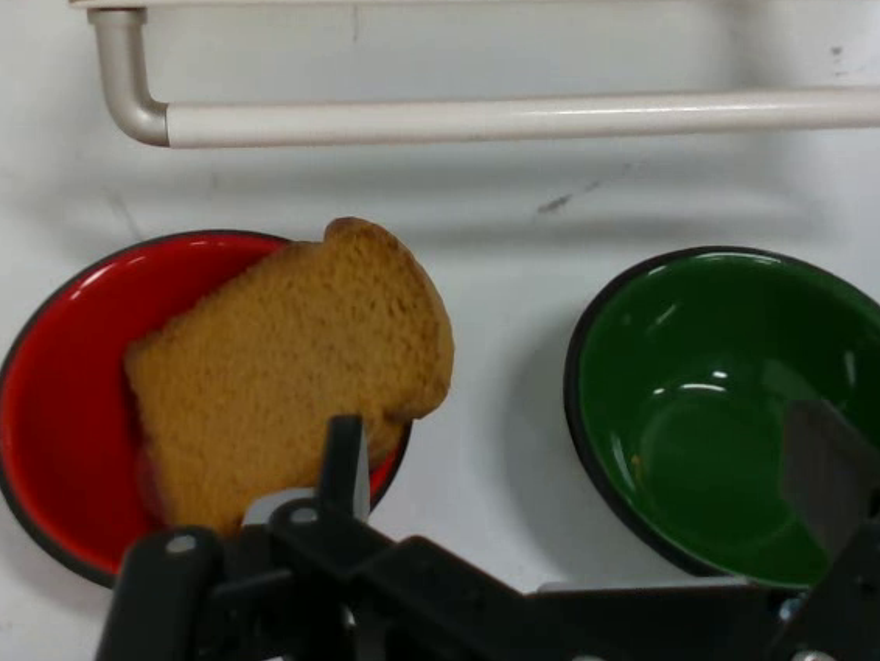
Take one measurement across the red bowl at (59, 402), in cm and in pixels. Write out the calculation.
Real span ~ 13.4 cm
Opposite edges: (35, 541), (176, 234)
Span in pixels = sqrt((176 - 35)**2 + (541 - 234)**2) = 338 px
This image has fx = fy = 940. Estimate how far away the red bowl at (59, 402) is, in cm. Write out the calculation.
Depth = focal length * real span / span in pixels = 940 * 13.4 / 338 = 37.3 cm
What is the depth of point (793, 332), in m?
0.425
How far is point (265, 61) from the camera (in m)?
0.547
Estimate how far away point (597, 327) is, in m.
0.393
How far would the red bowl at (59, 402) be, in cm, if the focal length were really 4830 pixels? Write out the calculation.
Depth = focal length * real span / span in pixels = 4830 * 13.4 / 338 = 191.5 cm
